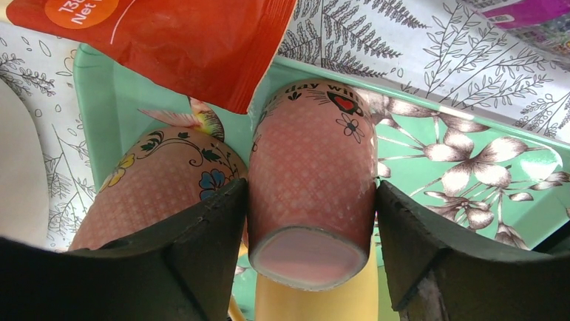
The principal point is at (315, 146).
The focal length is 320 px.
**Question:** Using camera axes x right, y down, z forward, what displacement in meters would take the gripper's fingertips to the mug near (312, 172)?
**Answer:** (0.001, -0.009, -0.025)

